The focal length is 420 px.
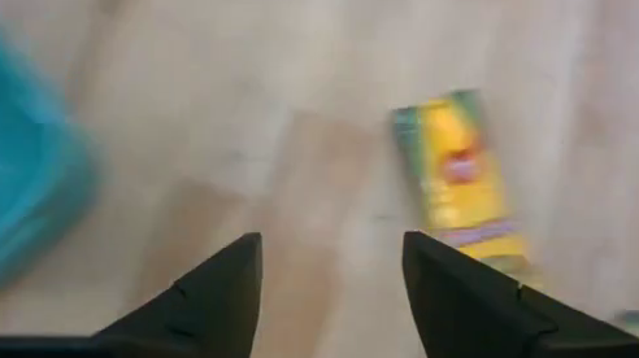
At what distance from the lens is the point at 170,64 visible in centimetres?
20.0

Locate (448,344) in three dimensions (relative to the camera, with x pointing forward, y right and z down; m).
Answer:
(0.084, 0.025, 0.032)

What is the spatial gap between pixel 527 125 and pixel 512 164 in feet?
0.074

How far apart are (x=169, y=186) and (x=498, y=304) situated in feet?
0.512

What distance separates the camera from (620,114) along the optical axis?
223 millimetres

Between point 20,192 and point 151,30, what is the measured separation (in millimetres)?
97

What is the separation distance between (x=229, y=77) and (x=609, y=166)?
0.195 m

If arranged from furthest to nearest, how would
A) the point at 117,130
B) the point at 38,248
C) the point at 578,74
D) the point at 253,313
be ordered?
the point at 578,74, the point at 117,130, the point at 38,248, the point at 253,313

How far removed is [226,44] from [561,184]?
179 mm

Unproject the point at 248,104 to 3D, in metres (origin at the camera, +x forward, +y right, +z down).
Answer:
(0.201, -0.034, -0.036)

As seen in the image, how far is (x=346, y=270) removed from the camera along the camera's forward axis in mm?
193

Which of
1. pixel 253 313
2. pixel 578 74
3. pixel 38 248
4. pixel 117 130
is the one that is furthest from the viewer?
pixel 578 74

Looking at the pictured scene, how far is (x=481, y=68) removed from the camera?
0.219m

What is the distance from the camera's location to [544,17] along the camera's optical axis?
0.228m

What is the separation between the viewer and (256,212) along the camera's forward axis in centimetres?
19.3

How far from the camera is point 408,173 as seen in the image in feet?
0.669

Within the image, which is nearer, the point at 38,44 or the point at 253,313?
the point at 253,313

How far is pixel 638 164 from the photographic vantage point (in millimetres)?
219

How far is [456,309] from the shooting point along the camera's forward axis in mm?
80

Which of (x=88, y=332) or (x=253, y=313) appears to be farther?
(x=88, y=332)

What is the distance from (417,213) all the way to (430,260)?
113 millimetres

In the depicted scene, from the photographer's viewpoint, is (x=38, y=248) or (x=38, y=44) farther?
(x=38, y=44)

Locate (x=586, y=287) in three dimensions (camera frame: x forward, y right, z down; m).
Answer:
(0.204, 0.125, 0.051)
